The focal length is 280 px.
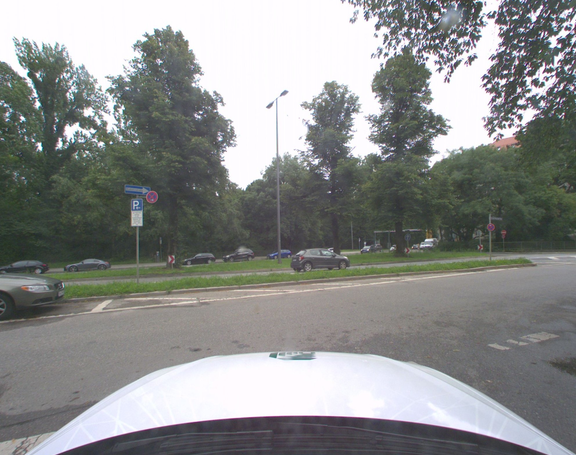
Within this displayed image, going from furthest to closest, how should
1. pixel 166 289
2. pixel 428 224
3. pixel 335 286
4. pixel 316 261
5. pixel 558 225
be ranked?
pixel 558 225, pixel 428 224, pixel 316 261, pixel 335 286, pixel 166 289

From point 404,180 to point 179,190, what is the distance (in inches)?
715

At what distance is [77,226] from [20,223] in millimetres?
5683

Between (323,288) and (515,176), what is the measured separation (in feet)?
128

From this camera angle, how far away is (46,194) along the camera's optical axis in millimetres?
38144

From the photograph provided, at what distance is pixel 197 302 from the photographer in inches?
299

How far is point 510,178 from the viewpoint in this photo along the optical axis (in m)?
35.5

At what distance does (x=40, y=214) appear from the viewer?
38021 millimetres

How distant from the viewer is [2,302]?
6.27 meters

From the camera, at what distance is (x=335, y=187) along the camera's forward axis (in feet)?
94.5

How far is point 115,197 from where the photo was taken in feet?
67.3

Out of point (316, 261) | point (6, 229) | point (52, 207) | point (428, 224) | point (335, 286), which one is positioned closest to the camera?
point (335, 286)

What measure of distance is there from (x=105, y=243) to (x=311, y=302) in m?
53.6

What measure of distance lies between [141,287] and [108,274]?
9.30 m

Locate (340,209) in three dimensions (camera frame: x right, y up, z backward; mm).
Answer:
(5066, 1699, -27715)

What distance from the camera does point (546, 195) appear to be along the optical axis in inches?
1425

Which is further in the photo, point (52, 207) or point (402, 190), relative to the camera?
point (52, 207)

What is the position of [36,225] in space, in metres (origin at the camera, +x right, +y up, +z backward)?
(-32.69, 0.16, -36.70)

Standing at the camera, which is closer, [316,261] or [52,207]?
[316,261]

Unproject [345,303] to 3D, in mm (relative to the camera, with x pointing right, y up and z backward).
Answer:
(1489, -1963, -7202)

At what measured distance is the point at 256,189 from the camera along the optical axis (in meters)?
53.6

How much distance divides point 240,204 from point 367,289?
144 ft

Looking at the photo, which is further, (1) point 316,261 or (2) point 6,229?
(2) point 6,229
